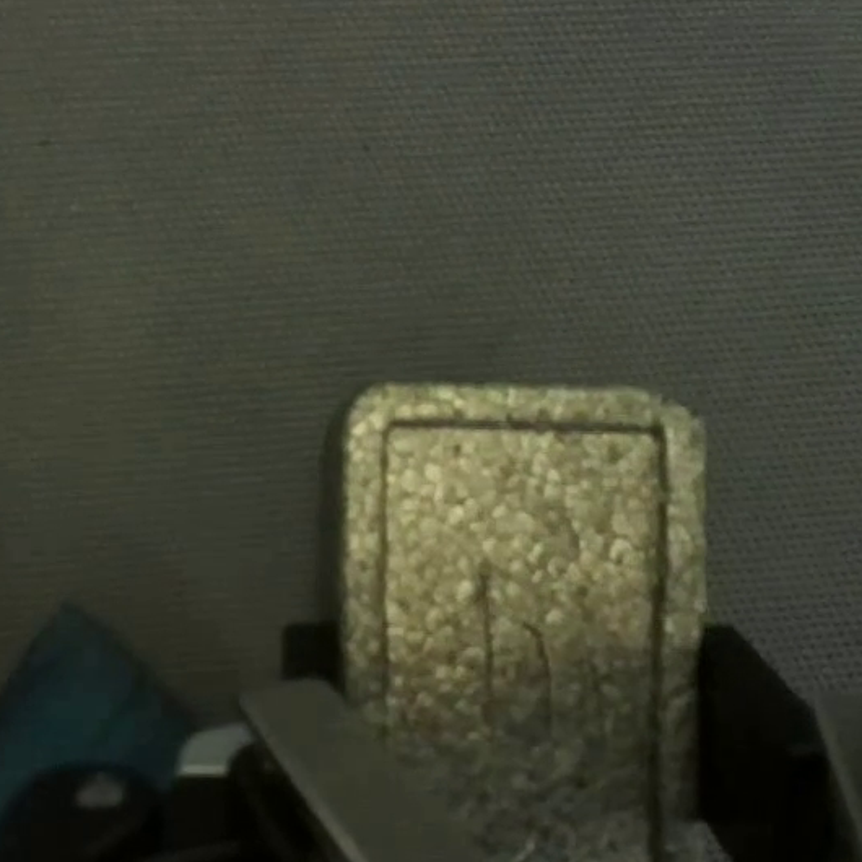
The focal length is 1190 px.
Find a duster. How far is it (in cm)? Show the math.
Position in the image: (526, 555)
Opposite edges: (341, 672), (694, 673)
Size in pixels = sqrt((694 - 341)^2 + (673 - 672)^2) = 353 px
Actual size ≈ 4.8 cm
Depth = focal length * actual size / size in pixels = 1190 * 4.8 / 353 = 16.2 cm
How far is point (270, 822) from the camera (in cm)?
11.3
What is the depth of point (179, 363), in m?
0.198
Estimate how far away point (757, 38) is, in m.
0.200
